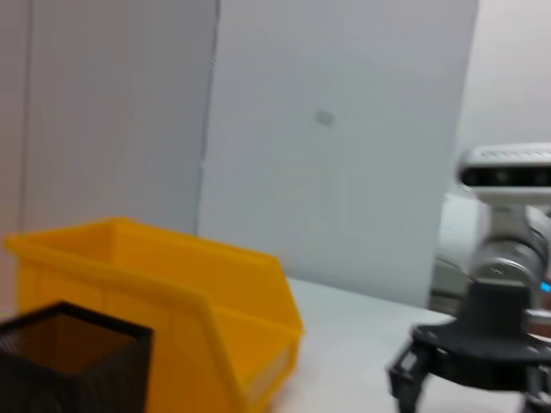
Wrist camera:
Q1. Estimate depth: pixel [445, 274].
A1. 2442mm

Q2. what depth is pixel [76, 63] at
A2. 567mm

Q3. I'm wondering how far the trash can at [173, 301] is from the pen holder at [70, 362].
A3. 75mm

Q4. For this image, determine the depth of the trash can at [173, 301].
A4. 368mm

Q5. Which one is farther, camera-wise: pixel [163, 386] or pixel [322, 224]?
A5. pixel [322, 224]

